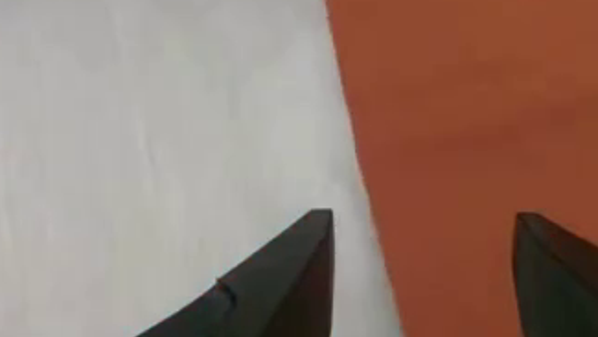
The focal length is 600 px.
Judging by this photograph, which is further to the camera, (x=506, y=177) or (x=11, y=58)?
(x=11, y=58)

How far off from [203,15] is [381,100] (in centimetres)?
7.1

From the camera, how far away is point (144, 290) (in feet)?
0.656

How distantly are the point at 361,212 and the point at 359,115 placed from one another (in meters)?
0.031

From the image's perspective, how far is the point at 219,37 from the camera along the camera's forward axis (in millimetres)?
209

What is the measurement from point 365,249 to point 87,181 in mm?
96

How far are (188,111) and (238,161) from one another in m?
0.025

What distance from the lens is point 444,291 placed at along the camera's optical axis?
17.7cm

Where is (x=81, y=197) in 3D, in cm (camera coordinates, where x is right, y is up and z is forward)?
(-7.2, -0.9, 21.0)

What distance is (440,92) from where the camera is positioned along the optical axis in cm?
18.8

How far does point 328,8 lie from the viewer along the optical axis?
0.200 metres

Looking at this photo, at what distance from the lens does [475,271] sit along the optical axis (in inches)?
6.94

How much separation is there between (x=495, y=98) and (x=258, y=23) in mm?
85

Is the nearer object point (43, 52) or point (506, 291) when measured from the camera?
point (506, 291)

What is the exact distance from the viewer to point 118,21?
0.219 m

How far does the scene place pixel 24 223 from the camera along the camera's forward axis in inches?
8.38

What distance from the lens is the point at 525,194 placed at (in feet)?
0.579

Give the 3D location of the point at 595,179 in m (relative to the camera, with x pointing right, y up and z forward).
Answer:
(0.090, -0.004, 0.172)

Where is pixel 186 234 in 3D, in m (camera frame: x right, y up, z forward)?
(-0.035, -0.021, 0.200)

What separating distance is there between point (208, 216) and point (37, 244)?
0.059m
